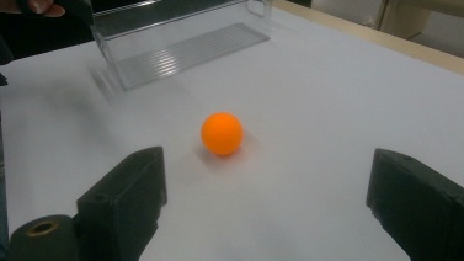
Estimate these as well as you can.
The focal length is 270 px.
Quick check: the ball wider than 2 inches? Write 1 for yes and 0 for no. 0
Estimate depth: the ball. [inches] Maybe 9.5 inches.
